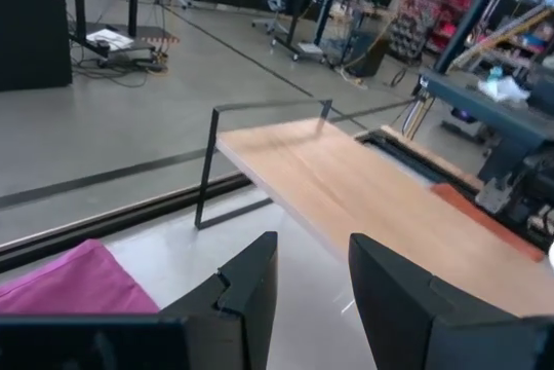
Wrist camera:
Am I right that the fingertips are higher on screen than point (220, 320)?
yes
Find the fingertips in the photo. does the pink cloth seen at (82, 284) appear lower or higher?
lower
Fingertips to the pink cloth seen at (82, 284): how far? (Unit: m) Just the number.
0.326
